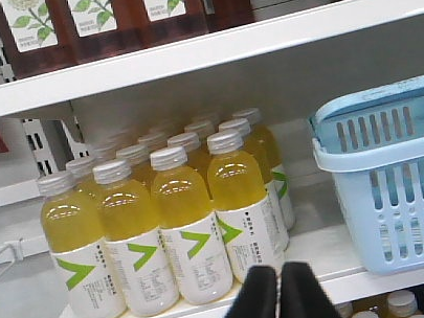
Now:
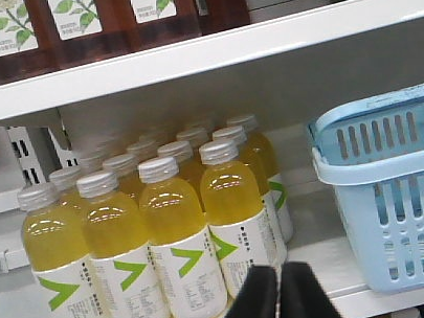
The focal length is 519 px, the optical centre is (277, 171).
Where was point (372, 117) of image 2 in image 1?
[370, 111]
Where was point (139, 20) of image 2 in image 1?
[151, 18]
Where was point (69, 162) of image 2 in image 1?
[81, 154]
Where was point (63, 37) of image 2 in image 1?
[81, 34]
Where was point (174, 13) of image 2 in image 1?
[183, 11]
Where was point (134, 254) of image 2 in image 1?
[146, 237]
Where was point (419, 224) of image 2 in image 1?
[411, 208]
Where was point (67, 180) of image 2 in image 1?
[82, 169]
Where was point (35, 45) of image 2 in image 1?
[54, 41]
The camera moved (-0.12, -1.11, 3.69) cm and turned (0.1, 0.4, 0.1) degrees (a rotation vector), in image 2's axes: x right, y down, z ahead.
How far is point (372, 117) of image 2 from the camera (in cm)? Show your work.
Match in image 1: (370, 111)
Lens distortion: small
Without the rotation = (370, 111) rotated by (-0.1, -0.4, -0.1) degrees = (366, 112)
Disparity in x = 366 − 372 = -6 px, too small to triangulate
Depth ≈ 71.1 cm
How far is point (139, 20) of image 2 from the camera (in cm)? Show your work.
Match in image 1: (151, 18)
Lens distortion: small
Without the rotation = (151, 18) rotated by (-0.1, -0.4, -0.1) degrees = (147, 19)
Disparity in x = 147 − 139 = 8 px, too small to triangulate
Depth ≈ 51.3 cm
